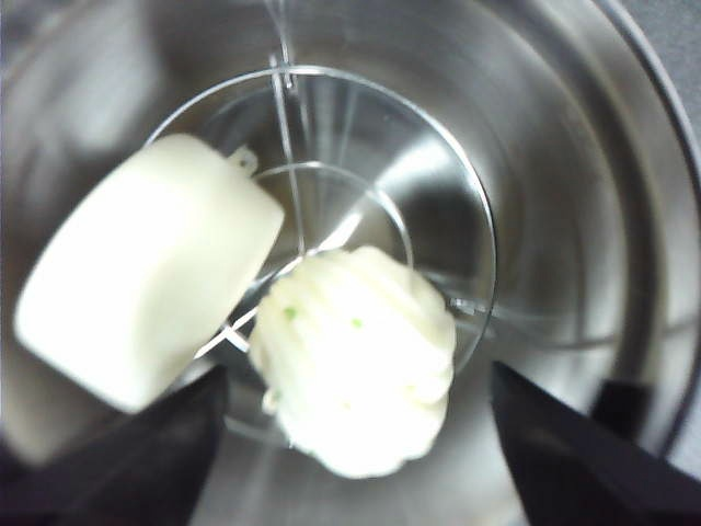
Question: how far away is the smooth bun at (141, 275) from the camera in this shot
Answer: 102 millimetres

Question: how far away is the spot at pixel (332, 429) from the camera in this shot
Answer: 119 millimetres

Question: how far away is the pleated bun at (357, 356) from the camera in this shot
Answer: 113 millimetres

Question: how far away is the spot at pixel (116, 431) from the camera in this shot
Answer: 89 millimetres

Question: how far away is the spot at pixel (186, 491) from the camera in this shot
Answer: 102 millimetres

Question: how far away is the spot at pixel (593, 470) from the camera in this shot
Answer: 79 millimetres

Question: Range to the spot at pixel (54, 86)?
Answer: 134 millimetres

Question: Give me the depth of the spot at pixel (385, 297).
Answer: 116 millimetres

